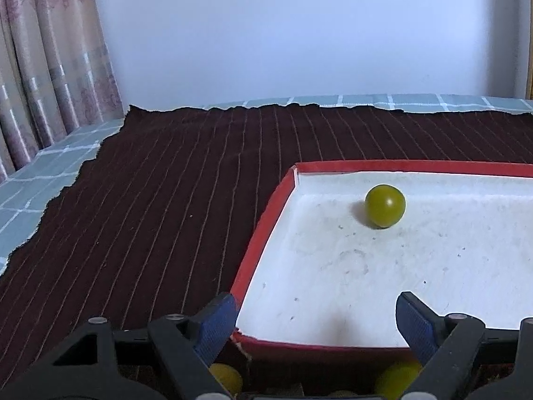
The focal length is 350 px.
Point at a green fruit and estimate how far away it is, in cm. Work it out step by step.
Pixel: (384, 201)
Edge pixels: (375, 224), (393, 187)
Span in pixels = sqrt((393 - 375)**2 + (224 - 187)**2) = 41 px
Actual span ~ 3.3 cm
Depth = focal length * actual span / span in pixels = 350 * 3.3 / 41 = 28.2 cm
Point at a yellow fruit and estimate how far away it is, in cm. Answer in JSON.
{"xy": [397, 377], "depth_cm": 15.1}
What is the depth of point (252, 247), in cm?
23.6
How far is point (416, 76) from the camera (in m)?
0.788
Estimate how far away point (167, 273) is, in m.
0.264
